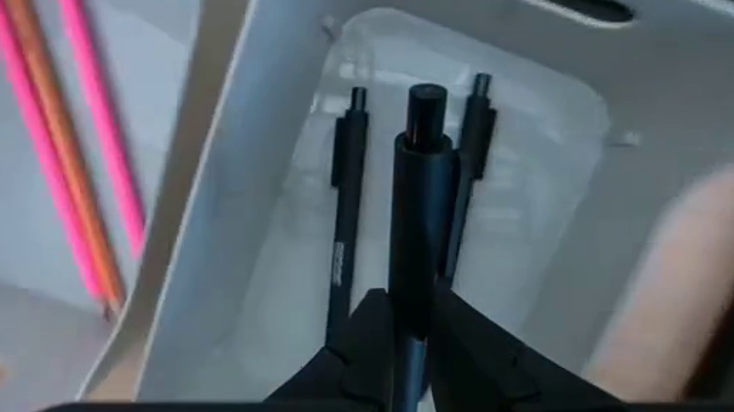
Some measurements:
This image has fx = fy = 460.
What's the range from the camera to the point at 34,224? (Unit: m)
0.211 meters

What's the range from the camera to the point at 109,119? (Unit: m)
0.198 meters

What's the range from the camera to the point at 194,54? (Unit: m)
0.145 meters

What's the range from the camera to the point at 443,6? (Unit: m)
0.169 meters

